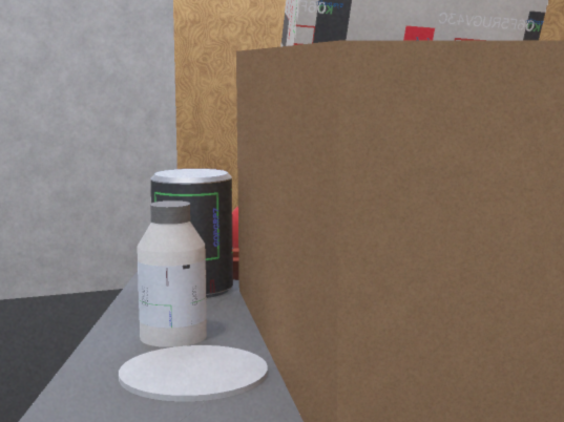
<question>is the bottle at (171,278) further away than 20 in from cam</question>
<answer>Yep.</answer>
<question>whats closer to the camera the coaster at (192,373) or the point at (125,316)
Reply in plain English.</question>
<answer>The coaster at (192,373) is closer to the camera.</answer>
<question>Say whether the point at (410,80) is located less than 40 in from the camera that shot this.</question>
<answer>Yep.</answer>
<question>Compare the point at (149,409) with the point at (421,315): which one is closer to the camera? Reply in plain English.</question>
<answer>It looks like the point at (421,315) is nearer.</answer>
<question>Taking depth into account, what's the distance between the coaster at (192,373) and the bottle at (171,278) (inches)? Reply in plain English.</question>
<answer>Around 3.4 in.</answer>
